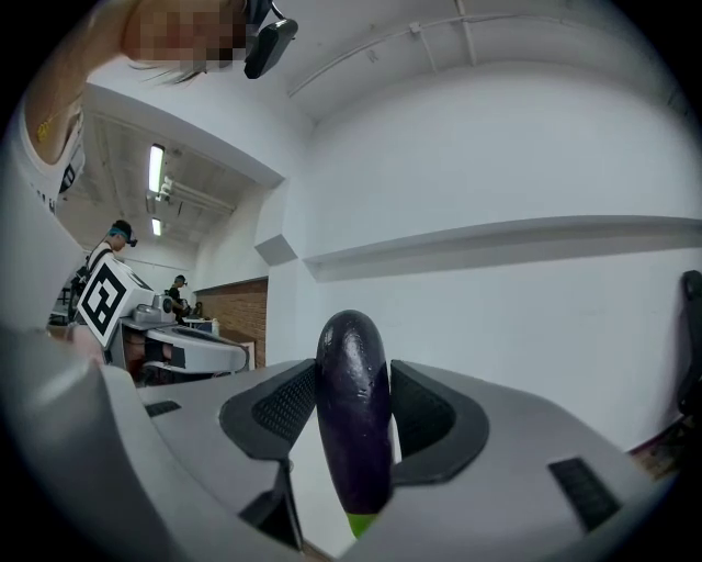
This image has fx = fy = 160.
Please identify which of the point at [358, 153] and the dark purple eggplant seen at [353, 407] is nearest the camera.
the dark purple eggplant seen at [353, 407]

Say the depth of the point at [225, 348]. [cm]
Somewhere near 13.4 centimeters.

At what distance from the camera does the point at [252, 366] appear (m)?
Somewhere near 1.649 meters.

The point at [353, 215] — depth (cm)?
Close to 96.9 centimeters.

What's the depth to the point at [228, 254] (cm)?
Estimated at 231.7 centimeters.

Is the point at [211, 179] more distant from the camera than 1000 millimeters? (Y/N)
Y.

